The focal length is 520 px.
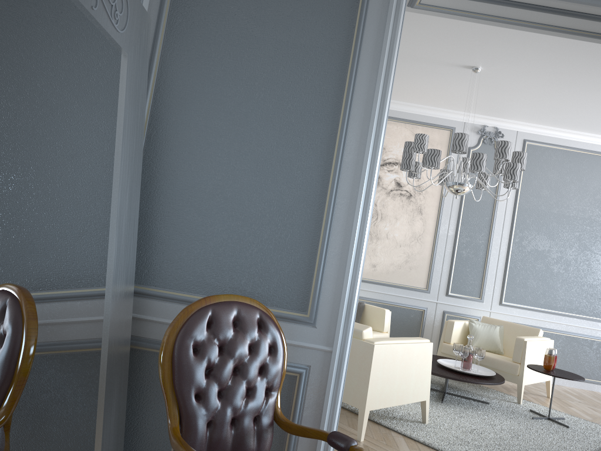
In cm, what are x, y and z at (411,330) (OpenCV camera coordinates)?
(120, 124, 563)

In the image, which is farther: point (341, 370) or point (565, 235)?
point (565, 235)

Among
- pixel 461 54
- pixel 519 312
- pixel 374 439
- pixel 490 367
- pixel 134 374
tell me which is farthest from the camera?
pixel 519 312

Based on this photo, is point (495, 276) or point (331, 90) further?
point (495, 276)

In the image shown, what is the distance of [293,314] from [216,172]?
632mm

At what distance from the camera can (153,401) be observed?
2.00 m

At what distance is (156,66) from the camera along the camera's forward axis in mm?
2061

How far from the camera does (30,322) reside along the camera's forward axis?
122 centimetres

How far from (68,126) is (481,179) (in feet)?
12.9

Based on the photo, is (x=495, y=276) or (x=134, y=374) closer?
(x=134, y=374)

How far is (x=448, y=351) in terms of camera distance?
492 cm

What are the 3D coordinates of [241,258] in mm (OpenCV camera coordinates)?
(-230, 165, 2029)

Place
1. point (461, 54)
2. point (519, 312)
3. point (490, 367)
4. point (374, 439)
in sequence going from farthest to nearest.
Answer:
1. point (519, 312)
2. point (490, 367)
3. point (461, 54)
4. point (374, 439)

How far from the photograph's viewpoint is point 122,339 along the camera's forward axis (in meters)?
1.83

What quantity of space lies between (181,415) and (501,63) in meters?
3.76

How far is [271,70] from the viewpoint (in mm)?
2067

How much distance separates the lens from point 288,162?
2049 mm

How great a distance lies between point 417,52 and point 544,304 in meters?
3.17

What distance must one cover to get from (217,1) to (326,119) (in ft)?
2.11

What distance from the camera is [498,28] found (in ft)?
11.9

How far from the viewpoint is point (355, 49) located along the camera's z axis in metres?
2.06

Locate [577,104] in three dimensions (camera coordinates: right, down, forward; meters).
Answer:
(2.57, -1.04, 4.83)

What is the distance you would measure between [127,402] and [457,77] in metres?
3.90
